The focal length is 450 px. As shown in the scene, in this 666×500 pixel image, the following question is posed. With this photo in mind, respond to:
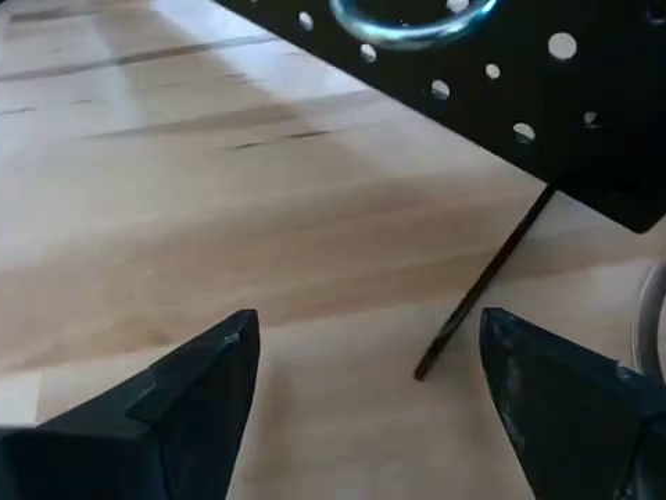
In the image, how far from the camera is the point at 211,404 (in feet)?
0.238

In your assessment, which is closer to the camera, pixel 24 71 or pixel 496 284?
pixel 496 284

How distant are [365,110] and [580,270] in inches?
3.58

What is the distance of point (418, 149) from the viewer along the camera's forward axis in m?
0.157

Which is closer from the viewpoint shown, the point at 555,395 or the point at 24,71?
the point at 555,395

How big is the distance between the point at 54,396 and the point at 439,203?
12.6 cm

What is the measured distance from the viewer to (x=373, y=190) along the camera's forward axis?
150 mm

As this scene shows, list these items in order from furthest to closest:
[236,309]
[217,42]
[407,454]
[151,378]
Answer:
[217,42] > [236,309] > [407,454] > [151,378]

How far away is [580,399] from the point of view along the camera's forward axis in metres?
0.073

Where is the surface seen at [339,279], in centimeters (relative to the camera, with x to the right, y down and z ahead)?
(0.2, 0.9, 13.6)

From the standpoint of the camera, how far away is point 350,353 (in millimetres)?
125

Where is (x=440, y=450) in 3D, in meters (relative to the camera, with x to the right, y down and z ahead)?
(0.027, 0.050, 0.111)

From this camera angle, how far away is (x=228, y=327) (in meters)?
0.091

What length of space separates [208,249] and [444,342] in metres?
0.077

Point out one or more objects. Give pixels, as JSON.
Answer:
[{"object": "board", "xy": [530, 97]}]

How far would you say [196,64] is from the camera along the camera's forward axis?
7.33 inches

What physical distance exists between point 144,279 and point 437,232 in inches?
3.63

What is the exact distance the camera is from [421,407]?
0.383 ft
